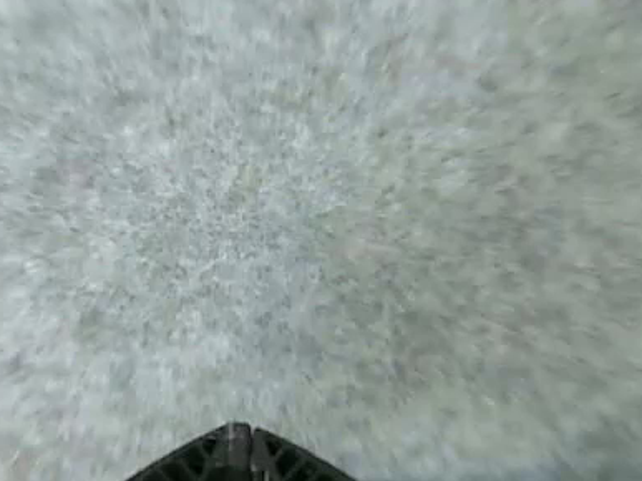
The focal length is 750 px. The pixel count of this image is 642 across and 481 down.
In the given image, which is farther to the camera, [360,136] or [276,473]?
[360,136]

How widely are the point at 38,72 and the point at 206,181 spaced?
0.037m

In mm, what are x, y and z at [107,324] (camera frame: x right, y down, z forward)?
(-42, 16, 146)

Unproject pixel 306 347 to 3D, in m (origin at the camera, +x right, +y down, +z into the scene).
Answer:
(-0.003, 0.021, 0.150)

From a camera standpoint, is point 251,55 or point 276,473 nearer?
point 276,473

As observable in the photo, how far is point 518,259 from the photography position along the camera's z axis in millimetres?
152

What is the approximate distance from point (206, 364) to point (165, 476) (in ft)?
0.149

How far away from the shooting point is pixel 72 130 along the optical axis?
14.4 cm

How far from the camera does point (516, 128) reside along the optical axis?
0.495 feet

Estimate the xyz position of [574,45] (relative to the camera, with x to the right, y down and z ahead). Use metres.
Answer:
(0.048, -0.037, 0.151)

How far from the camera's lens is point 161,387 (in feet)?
0.485

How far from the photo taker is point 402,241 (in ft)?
0.493

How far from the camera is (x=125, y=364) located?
147 millimetres

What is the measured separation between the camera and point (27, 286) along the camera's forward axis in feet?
0.475

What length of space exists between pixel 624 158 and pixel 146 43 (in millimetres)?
95

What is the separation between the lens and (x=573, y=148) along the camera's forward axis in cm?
15.2

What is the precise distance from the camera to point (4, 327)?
14.5cm

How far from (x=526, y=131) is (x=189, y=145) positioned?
0.214 ft

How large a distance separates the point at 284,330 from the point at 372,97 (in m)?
0.049

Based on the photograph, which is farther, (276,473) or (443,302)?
(443,302)
